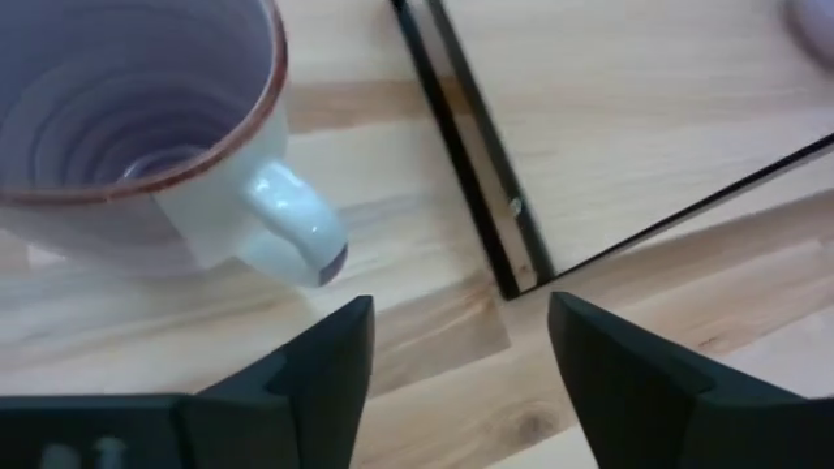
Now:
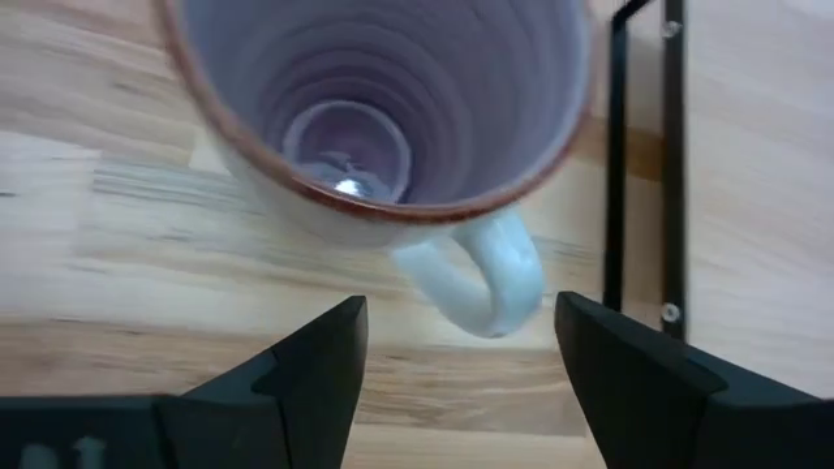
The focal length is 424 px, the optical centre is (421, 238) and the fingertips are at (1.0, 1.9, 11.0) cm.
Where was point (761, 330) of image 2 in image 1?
[597, 189]
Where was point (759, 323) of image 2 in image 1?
[593, 185]
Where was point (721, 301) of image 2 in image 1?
[551, 180]
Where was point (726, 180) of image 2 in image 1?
[515, 83]
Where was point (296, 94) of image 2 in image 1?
[103, 165]
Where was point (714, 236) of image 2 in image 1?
[523, 131]
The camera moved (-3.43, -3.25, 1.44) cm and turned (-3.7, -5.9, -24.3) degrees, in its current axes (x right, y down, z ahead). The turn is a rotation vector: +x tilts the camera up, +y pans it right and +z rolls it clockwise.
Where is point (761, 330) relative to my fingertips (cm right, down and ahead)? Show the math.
Same point in image 1: (597, 189)
Lens distortion: small
Corrected for the turn = (597, 189) rotated by (3.7, 5.9, 24.3) degrees = (661, 249)
Disparity in x = 661 − 761 = -100 px
Pixels from centre = 661 − 421 = 240 px
Depth = (focal length × move right − pixels from centre × move ahead) ÷ disparity = (424 × (-3.43) − 240 × 1.44) ÷ (-100) = (-1454.32 − 345.6) ÷ (-100) = -1799.92 ÷ (-100) = 18.0 cm
Right of the camera ≈ 14.7 cm
Down from the camera ≈ 4.0 cm
Offset = (right, down, depth) − fingertips = (14.7, 4.0, 18.0) − (1.0, 1.9, 11.0) = (13.7, 2.1, 7.0) cm
Between the fingers? no
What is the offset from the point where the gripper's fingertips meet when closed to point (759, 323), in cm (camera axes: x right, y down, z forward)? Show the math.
Same point in image 1: (593, 185)
Lens distortion: small
Corrected for the turn = (593, 185) rotated by (3.7, 5.9, 24.3) degrees = (659, 244)
Disparity in x = 659 − 759 = -100 px
Pixels from centre = 659 − 421 = 238 px
Depth = (focal length × move right − pixels from centre × move ahead) ÷ disparity = (424 × (-3.43) − 238 × 1.44) ÷ (-100) = (-1454.32 − 342.72) ÷ (-100) = -1797.04 ÷ (-100) = 18.0 cm
Right of the camera ≈ 14.6 cm
Down from the camera ≈ 3.7 cm
Offset = (right, down, depth) − fingertips = (14.6, 3.7, 18.0) − (1.0, 1.9, 11.0) = (13.6, 1.8, 7.0) cm
Between the fingers? no
